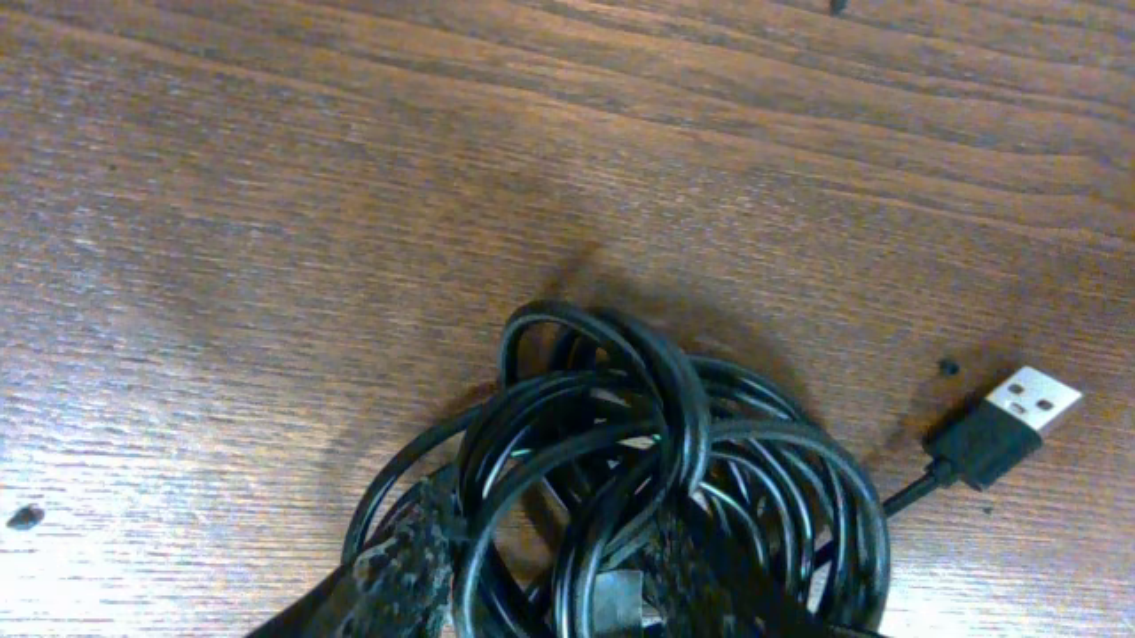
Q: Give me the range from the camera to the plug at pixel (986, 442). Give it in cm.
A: About 12.5cm from the camera.
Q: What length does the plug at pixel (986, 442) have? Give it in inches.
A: Probably 1.3in.
